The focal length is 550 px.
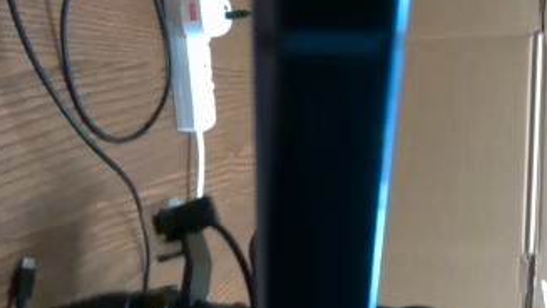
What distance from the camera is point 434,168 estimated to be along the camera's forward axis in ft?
3.189

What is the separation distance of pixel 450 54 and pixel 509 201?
278mm

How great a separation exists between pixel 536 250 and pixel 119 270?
2.501 ft

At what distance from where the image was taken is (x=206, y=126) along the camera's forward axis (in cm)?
62.8

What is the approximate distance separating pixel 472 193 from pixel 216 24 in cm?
60.0

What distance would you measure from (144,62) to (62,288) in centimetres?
23.0

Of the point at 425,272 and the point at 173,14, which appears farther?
the point at 425,272

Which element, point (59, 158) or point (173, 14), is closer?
point (59, 158)

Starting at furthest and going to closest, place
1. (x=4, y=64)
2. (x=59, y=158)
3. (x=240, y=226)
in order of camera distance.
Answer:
(x=240, y=226)
(x=59, y=158)
(x=4, y=64)

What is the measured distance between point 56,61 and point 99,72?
0.173 ft

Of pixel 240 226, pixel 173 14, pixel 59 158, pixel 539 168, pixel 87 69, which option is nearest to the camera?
pixel 59 158

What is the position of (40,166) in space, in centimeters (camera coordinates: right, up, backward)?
(-16.8, -0.9, -39.7)

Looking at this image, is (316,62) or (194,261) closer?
(316,62)

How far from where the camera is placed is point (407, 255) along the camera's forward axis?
101.5 centimetres

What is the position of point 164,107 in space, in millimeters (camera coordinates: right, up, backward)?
(-113, 47, -573)

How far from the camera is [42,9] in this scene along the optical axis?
15.77 inches

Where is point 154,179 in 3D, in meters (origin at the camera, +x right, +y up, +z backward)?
(-0.119, -0.027, -0.551)

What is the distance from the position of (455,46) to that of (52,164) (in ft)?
2.395

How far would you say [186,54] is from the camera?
58.0 centimetres

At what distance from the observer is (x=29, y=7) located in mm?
388

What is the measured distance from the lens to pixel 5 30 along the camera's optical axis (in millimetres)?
368

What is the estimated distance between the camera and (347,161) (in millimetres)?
47

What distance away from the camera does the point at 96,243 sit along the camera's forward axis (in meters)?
0.458
